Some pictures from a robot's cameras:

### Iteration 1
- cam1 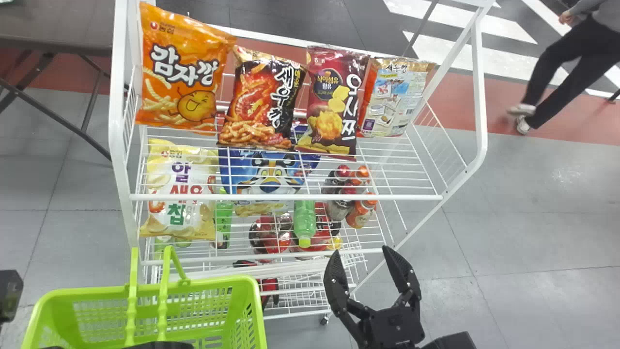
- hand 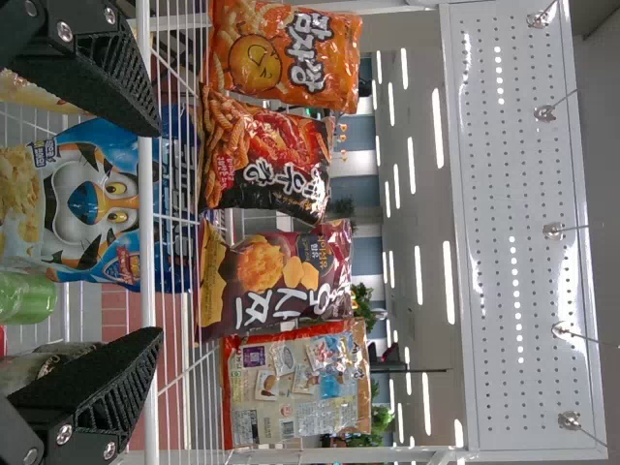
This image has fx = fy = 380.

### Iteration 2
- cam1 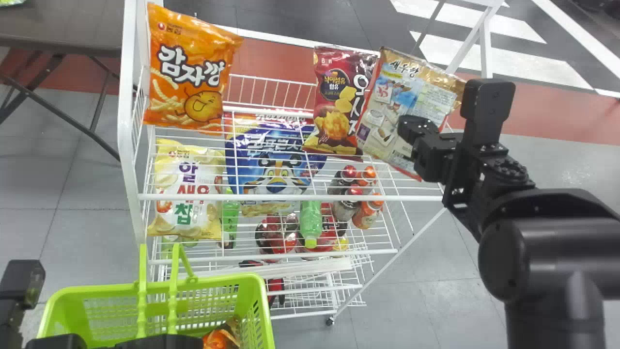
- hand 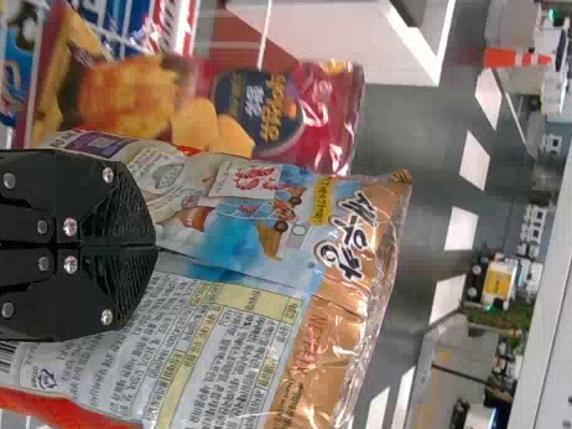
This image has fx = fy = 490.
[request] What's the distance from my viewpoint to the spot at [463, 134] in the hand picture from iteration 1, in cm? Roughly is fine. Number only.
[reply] 57
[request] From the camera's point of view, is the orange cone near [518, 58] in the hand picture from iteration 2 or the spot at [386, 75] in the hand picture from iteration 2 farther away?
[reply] orange cone near [518, 58] in the hand picture from iteration 2
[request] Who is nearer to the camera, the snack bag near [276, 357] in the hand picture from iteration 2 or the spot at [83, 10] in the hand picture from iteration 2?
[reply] snack bag near [276, 357] in the hand picture from iteration 2
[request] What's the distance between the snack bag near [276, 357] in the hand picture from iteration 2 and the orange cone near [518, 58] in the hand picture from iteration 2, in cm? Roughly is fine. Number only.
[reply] 592
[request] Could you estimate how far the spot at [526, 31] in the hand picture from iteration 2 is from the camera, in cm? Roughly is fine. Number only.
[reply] 513
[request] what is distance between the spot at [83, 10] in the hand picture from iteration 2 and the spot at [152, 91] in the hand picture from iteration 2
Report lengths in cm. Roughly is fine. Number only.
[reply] 15
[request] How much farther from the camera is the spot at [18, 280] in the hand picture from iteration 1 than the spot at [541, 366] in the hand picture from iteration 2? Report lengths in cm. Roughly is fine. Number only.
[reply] 17
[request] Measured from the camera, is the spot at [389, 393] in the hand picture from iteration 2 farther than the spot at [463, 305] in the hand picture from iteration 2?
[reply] No.
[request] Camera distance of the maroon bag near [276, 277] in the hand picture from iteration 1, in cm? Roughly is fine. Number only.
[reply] 49
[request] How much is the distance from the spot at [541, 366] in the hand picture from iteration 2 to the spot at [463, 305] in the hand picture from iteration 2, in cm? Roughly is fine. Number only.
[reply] 707
